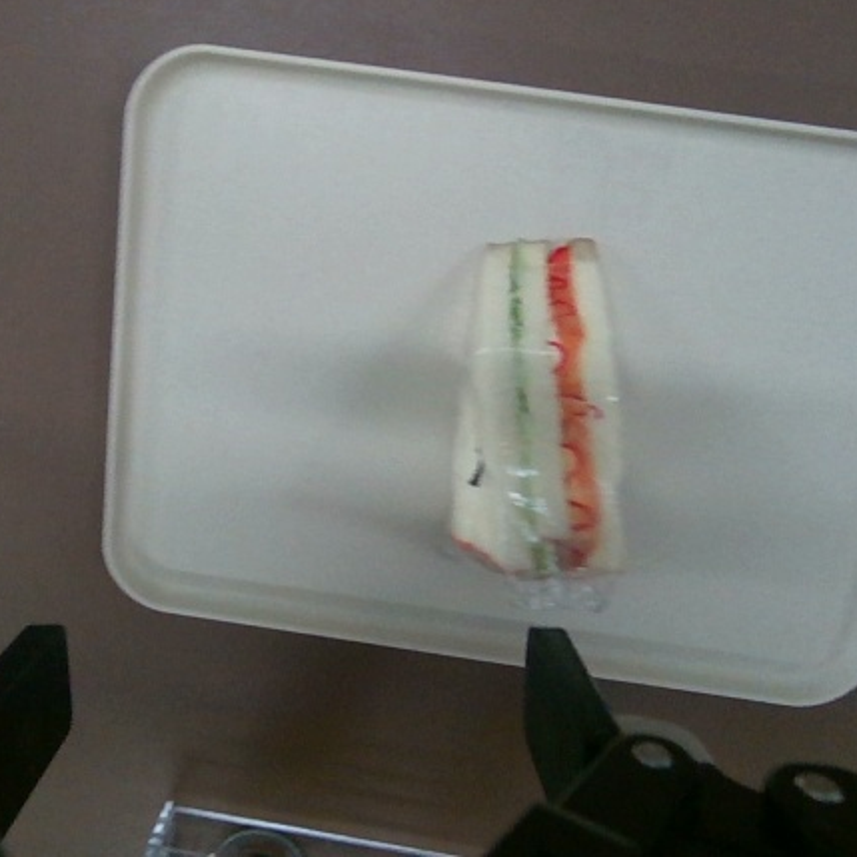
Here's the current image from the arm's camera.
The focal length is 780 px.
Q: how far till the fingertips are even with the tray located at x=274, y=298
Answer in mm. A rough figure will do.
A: 203 mm
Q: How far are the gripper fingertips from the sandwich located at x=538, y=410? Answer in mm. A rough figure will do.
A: 164 mm
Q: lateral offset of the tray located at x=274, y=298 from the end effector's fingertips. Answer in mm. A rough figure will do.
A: left by 26 mm
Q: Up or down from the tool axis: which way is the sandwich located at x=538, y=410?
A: up
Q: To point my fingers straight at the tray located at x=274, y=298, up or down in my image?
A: up
